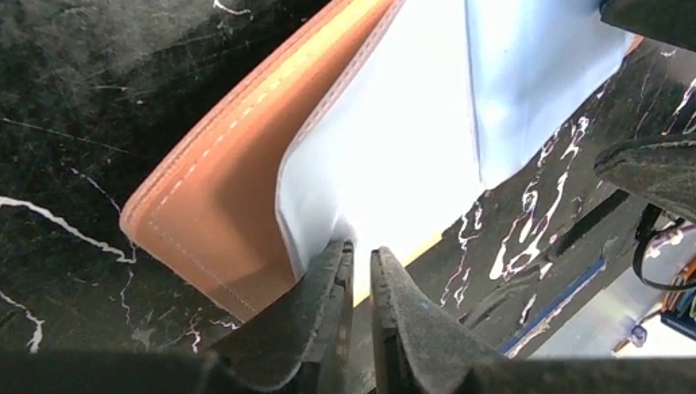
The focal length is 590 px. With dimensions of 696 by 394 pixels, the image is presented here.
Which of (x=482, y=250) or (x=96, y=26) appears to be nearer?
(x=96, y=26)

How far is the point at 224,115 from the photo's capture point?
9.0cm

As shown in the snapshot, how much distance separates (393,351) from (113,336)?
0.064 m

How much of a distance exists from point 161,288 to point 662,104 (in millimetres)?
252

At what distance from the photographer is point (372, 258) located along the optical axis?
13.8 cm

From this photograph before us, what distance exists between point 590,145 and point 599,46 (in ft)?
0.255

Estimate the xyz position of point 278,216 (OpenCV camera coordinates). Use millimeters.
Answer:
(-12, 3, 107)

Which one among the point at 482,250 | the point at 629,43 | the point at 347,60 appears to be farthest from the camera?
the point at 482,250

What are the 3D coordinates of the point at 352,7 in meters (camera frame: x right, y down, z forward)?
(0.001, -0.031, 0.096)

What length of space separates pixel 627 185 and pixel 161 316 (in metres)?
0.110

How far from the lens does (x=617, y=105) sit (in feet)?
0.753

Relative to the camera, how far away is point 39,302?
101 mm

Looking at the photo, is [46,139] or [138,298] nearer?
[46,139]

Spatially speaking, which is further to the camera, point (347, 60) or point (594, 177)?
point (594, 177)

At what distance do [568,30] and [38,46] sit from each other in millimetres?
123

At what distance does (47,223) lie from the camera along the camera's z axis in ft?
0.303

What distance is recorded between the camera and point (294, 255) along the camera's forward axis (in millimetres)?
119

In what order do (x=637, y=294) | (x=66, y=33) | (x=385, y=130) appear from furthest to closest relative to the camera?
1. (x=637, y=294)
2. (x=385, y=130)
3. (x=66, y=33)

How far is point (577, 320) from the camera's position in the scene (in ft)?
1.525

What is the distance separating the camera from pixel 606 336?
2.093 ft

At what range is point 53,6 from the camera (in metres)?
0.074

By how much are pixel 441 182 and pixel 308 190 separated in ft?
0.177

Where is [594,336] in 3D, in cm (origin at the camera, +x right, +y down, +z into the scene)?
(24.5, 13.9, 57.3)
